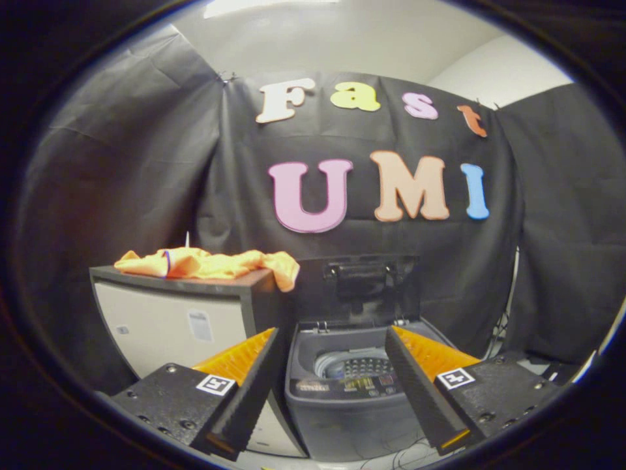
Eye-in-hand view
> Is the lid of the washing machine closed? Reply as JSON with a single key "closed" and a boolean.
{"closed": false}
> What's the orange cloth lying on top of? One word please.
Cabinet
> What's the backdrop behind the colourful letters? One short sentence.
The letters are on a black fabric-like curtain.
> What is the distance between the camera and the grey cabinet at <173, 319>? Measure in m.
0.254 metres
